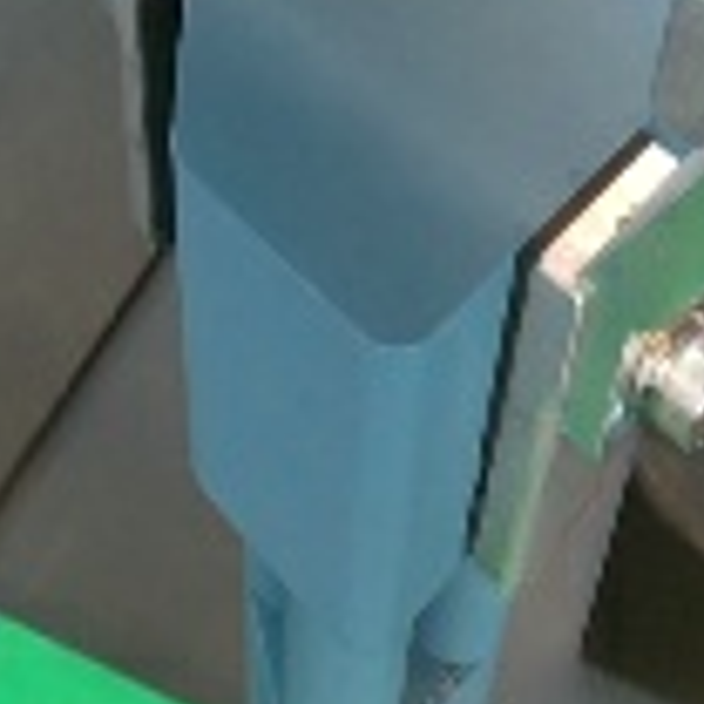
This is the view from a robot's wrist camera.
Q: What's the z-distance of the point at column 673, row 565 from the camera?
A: About 12.6 in from the camera.
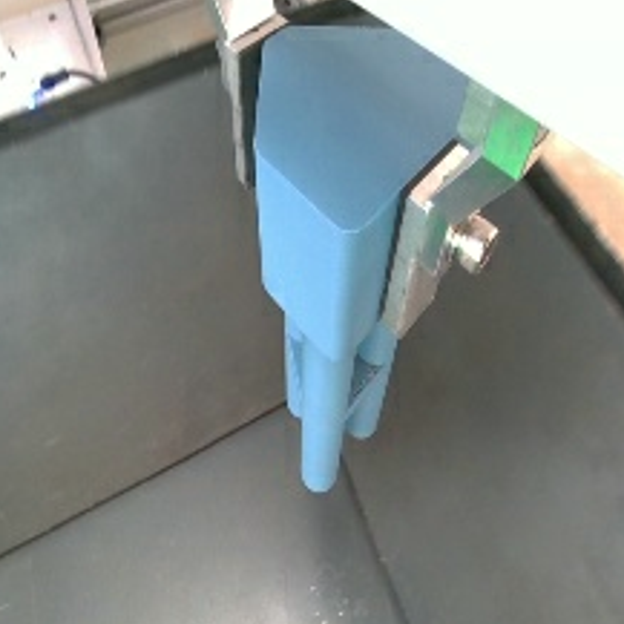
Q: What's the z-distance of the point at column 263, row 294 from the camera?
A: About 14.2 in from the camera.
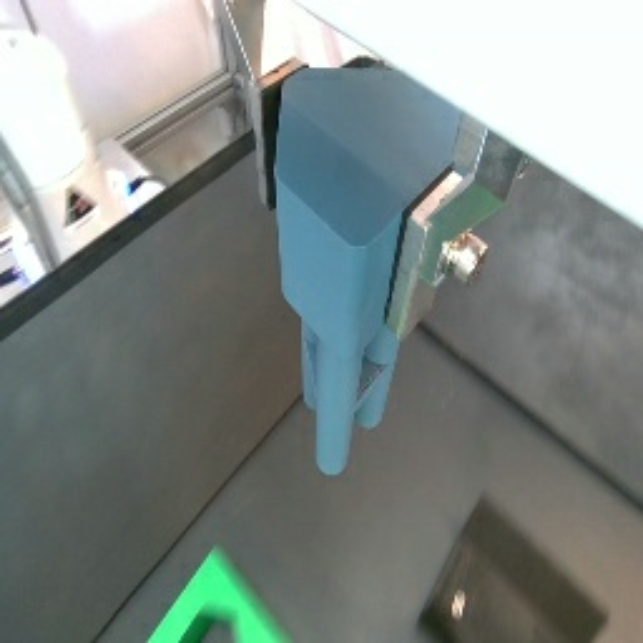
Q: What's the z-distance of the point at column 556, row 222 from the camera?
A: About 17.6 in from the camera.
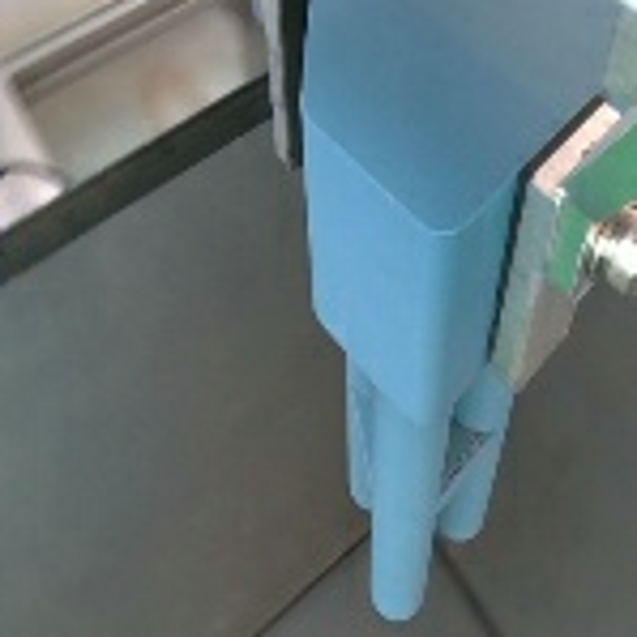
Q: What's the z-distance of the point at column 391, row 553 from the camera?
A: About 8.1 in from the camera.
